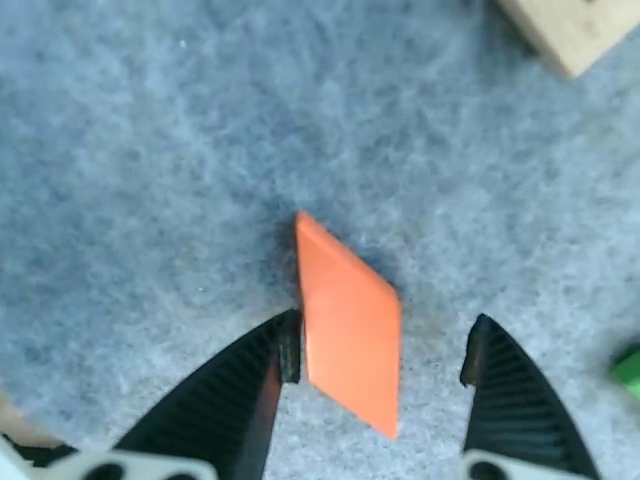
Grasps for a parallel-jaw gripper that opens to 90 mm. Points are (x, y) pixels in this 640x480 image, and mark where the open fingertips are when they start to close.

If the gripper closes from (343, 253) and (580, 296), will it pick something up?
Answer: No

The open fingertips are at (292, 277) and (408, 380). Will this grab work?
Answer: No

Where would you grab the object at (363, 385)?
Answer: [[268, 334], [439, 329]]

